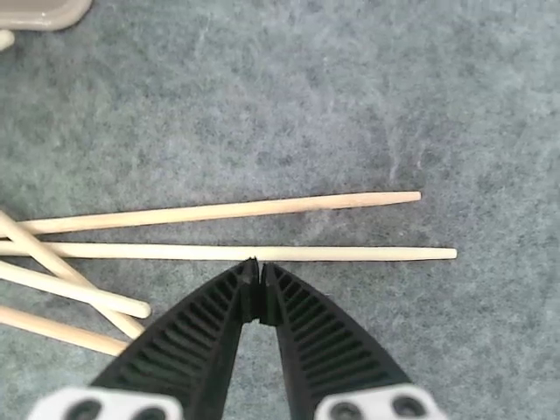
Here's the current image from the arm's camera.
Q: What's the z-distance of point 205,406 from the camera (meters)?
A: 0.080
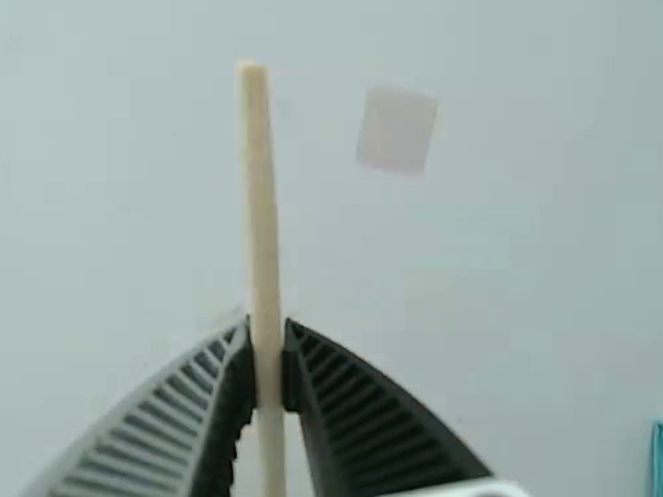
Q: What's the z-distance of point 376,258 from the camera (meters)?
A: 0.448
